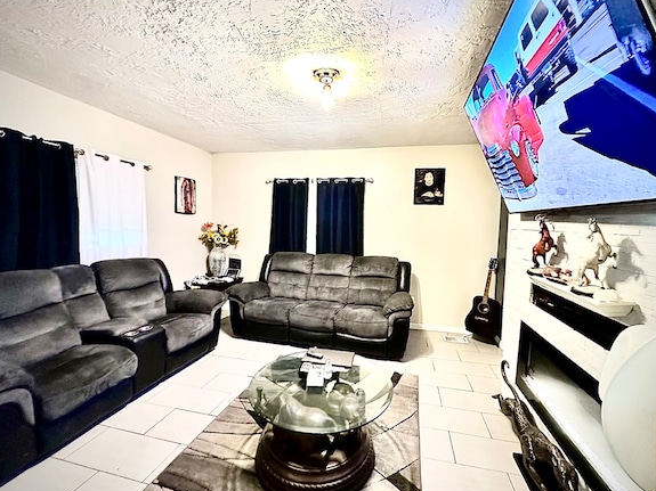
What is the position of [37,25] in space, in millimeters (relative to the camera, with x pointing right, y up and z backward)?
(-1561, 1186, -1697)

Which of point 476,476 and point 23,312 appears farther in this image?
point 23,312

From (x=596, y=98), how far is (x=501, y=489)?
189cm

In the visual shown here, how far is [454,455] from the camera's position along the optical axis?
186 centimetres

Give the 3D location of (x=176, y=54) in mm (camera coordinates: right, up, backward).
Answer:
(-910, 1156, -1874)

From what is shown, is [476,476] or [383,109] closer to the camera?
[476,476]

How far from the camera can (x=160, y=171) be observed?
12.2ft

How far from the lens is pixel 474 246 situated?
3856 mm

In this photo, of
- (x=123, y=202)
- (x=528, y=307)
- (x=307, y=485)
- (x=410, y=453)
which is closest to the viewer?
(x=307, y=485)

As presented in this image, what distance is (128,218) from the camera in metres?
3.23

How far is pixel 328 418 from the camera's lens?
1.63 metres

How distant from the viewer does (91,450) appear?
1.88m

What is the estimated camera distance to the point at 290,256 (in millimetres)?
4138

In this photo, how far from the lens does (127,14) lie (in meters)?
1.55

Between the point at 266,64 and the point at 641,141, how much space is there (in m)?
1.89

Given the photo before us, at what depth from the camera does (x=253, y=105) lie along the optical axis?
2.65 m

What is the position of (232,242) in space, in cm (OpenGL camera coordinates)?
(-142, 6, -465)

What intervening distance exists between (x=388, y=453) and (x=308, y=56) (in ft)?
7.98

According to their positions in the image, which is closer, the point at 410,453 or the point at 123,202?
the point at 410,453

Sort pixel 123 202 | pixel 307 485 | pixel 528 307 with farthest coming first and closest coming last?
pixel 123 202, pixel 528 307, pixel 307 485

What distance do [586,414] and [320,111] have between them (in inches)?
109

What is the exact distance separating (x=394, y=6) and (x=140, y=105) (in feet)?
7.87

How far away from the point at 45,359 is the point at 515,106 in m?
3.26
